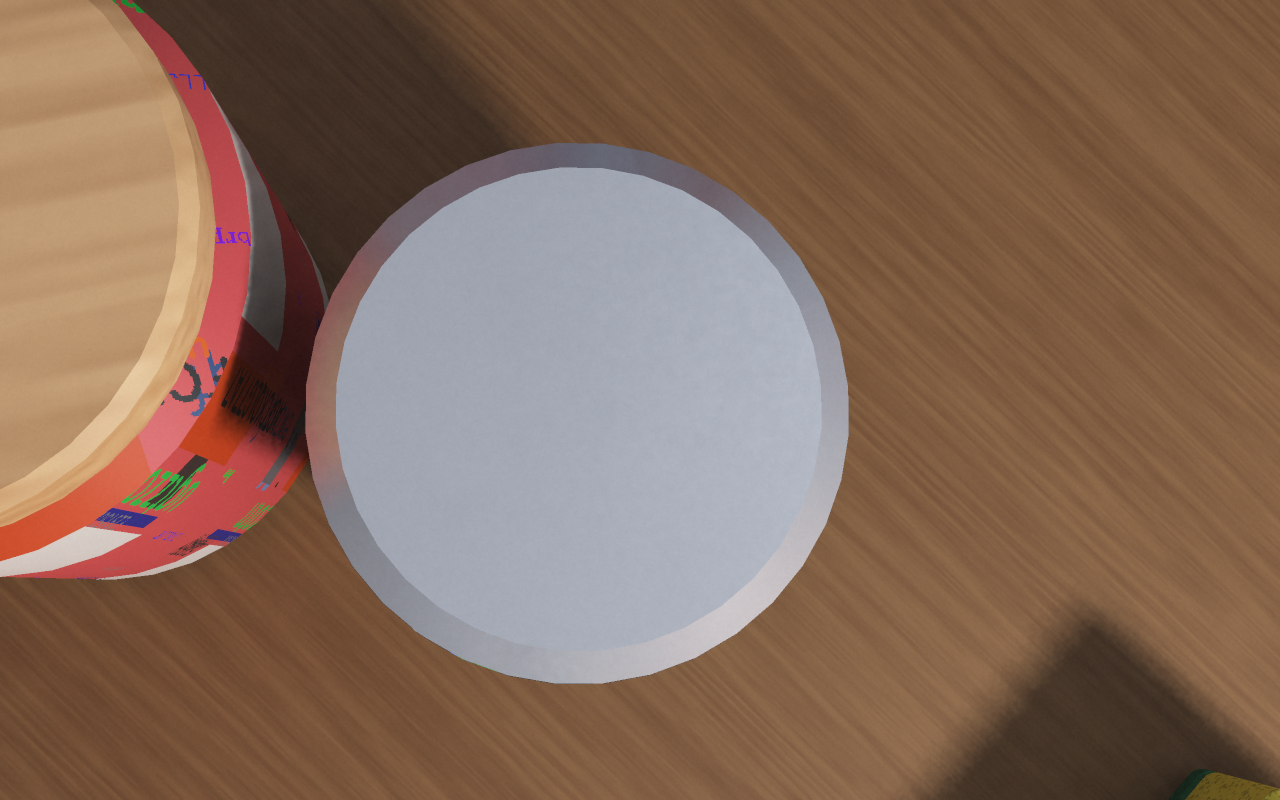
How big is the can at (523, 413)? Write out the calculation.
True size ~ 6.5 cm
Edge pixels: (306, 413), (847, 413)
Size in pixels = 847 - 306 = 541 px
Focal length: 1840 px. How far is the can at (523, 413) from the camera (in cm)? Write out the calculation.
Distance from the camera = focal length * true size / size in pixels = 1840 * 6.5 / 541 = 22.1 cm
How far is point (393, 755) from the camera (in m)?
0.333
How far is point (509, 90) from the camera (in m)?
0.347
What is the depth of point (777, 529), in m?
0.219
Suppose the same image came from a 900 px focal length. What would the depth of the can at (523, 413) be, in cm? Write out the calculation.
Distance from the camera = focal length * true size / size in pixels = 900 * 6.5 / 541 = 10.8 cm
